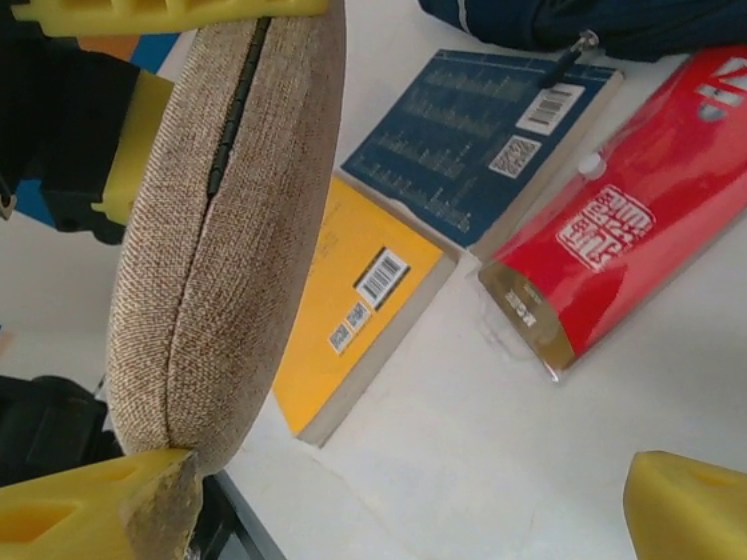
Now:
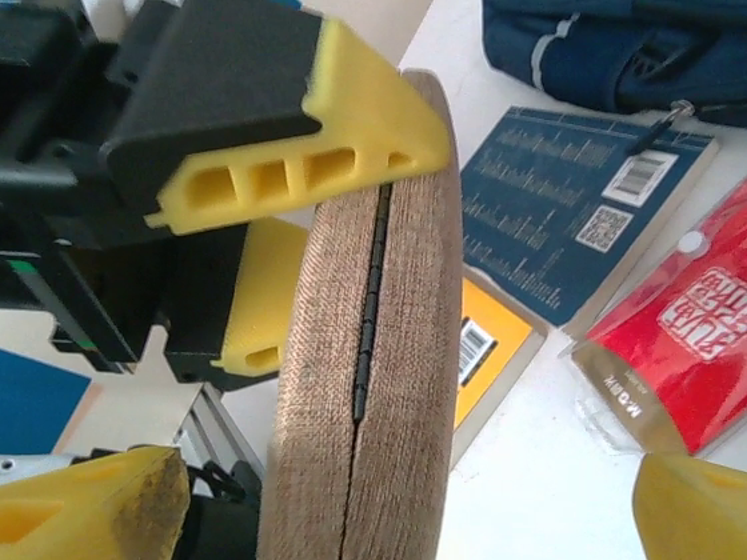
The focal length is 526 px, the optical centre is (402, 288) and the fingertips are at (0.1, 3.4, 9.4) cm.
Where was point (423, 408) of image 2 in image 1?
[274, 194]
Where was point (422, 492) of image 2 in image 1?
[264, 255]
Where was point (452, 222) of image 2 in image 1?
[325, 60]
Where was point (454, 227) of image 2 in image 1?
[326, 65]
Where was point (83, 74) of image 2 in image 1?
out of view
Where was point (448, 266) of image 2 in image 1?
[314, 92]
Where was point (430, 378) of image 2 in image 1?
[283, 172]
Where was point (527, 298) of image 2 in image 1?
[440, 224]
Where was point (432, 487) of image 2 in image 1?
[275, 256]
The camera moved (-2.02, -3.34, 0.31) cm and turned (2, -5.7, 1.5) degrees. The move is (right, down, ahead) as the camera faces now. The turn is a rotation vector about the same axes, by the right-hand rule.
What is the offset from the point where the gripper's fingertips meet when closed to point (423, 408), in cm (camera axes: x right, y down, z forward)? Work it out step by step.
Match in image 1: (274, 194)
Lens distortion: small
Without the rotation = (274, 194) rotated by (-2, 5.7, -1.5) degrees = (327, 217)
Parallax in y = 217 - 408 = -191 px
Pixels from centre = 217 - 288 = -71 px
Depth = (focal length * move down - pixels from centre * move ahead) / parallax = (526 * (-3.34) - (-71) * 0.31) / (-191) = (-1756.84 - (-22.01)) / (-191) = -1734.83 / (-191) = 9.1 cm
Right of the camera = (x - centre x) * depth / focal length = (423 - 402) * 9.1 / 526 = 0.4 cm
Down from the camera = (y - centre y) * depth / focal length = (408 - 288) * 9.1 / 526 = 2.1 cm
From the fingertips = (right, down, depth) - fingertips = (0.4, 2.1, 9.1) - (0.1, 3.4, 9.4) = (0.3, -1.3, -0.3) cm
If I closed now, would that point be between the fingertips? maybe
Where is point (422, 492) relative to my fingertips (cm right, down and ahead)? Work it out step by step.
Match in image 1: (264, 255)
Lens distortion: small
Without the rotation = (264, 255) rotated by (-2, 5.7, -1.5) degrees = (318, 277)
Parallax in y = 277 - 492 = -215 px
Pixels from centre = 277 - 288 = -11 px
Depth = (focal length * move down - pixels from centre * move ahead) / parallax = (526 * (-3.34) - (-11) * 0.31) / (-215) = (-1756.84 - (-3.41)) / (-215) = -1753.43 / (-215) = 8.2 cm
Right of the camera = (x - centre x) * depth / focal length = (422 - 402) * 8.2 / 526 = 0.3 cm
Down from the camera = (y - centre y) * depth / focal length = (492 - 288) * 8.2 / 526 = 3.2 cm
From the fingertips = (right, down, depth) - fingertips = (0.3, 3.2, 8.2) - (0.1, 3.4, 9.4) = (0.2, -0.2, -1.2) cm
If I closed now, would that point be between the fingertips? yes
